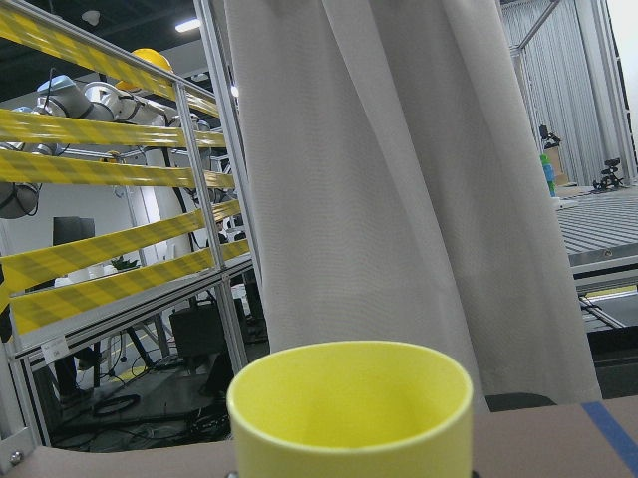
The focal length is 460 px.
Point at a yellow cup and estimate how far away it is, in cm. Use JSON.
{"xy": [366, 408], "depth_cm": 16.9}
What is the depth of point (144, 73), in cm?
191.3
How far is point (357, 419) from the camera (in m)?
0.169
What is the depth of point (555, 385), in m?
0.762
